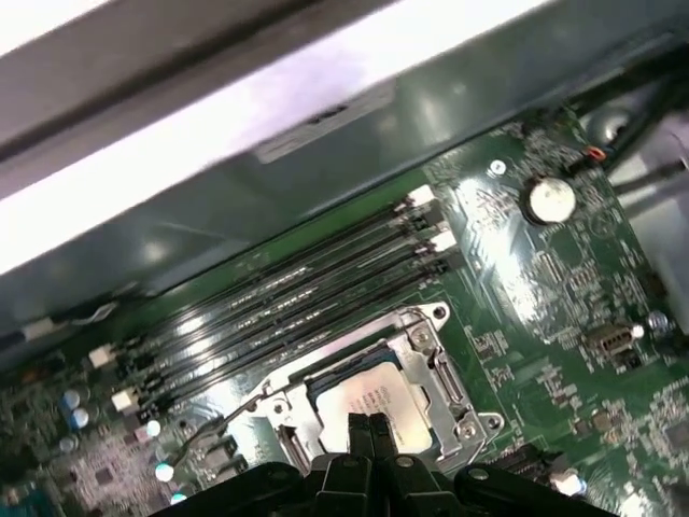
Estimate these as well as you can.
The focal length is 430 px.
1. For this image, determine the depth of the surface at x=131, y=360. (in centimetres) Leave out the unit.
18.1
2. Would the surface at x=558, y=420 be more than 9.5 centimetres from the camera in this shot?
Yes.
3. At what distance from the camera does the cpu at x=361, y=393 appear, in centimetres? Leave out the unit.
18.3
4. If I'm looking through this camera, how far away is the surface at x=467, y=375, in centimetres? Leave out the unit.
19.2
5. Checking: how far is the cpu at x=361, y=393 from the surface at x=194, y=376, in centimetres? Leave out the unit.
7.5
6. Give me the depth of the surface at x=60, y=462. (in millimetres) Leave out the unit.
191
